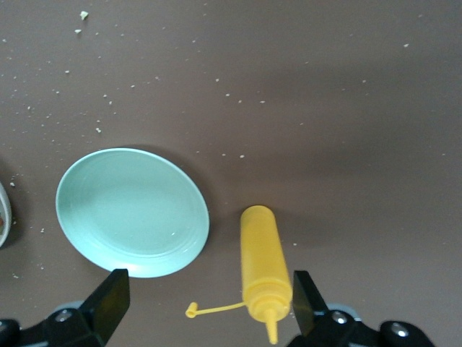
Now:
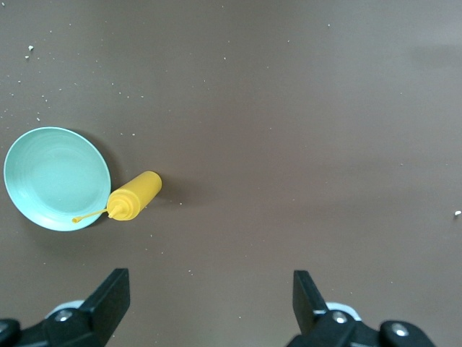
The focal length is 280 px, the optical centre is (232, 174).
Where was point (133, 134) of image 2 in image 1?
[241, 156]
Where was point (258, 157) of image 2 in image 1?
[413, 192]
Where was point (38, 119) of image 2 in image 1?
[98, 130]
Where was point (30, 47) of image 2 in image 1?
[83, 14]
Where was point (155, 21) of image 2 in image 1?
out of view
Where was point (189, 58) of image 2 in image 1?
[346, 44]
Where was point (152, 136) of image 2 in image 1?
[269, 159]
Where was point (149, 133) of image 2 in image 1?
[265, 155]
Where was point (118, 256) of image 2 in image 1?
[203, 296]
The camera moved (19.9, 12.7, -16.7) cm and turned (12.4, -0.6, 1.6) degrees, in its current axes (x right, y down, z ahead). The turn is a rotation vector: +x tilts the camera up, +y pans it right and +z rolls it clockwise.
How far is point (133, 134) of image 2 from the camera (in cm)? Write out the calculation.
In image 1: (241, 156)
Lens distortion: small
With the camera's turn undone = (241, 156) rotated by (-12.4, 0.6, -1.6) degrees = (244, 217)
Disparity in x = 244 − 133 = 111 px
Pixels from centre = 244 − 232 = 12 px
Depth = (focal length × move right − pixels from centre × move ahead) / disparity = (280 × 19.9 − 12 × (-16.7)) / 111 = (5572 − (-200.4)) / 111 = 5772.4 / 111 = 52.0 cm
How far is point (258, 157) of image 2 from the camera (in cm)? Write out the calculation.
In image 1: (413, 192)
Lens distortion: small
With the camera's turn undone = (413, 192) rotated by (-12.4, 0.6, -1.6) degrees = (425, 250)
Disparity in x = 425 − 258 = 167 px
Pixels from centre = 425 − 232 = 193 px
Depth = (focal length × move right − pixels from centre × move ahead) / disparity = (280 × 19.9 − 193 × (-16.7)) / 167 = (5572 − (-3223.1)) / 167 = 8795.1 / 167 = 52.7 cm
